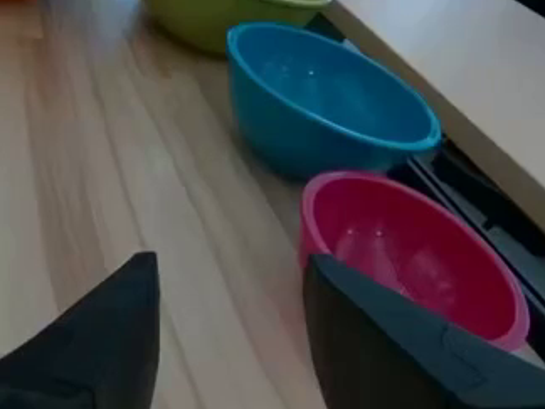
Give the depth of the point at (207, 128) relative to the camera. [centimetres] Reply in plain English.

From where the picture was taken, the point at (207, 128) is about 38.0 centimetres away.

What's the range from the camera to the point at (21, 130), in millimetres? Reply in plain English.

Relative to the camera, the point at (21, 130) sits at a depth of 290 millimetres.

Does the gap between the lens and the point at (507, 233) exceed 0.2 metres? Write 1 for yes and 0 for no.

1

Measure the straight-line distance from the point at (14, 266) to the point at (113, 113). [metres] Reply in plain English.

The segment joining the point at (14, 266) and the point at (113, 113) has a length of 0.151 metres.

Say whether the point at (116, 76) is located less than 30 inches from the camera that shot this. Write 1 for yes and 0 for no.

1

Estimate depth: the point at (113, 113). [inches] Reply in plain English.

Looking through the camera, the point at (113, 113) is about 13.6 inches away.

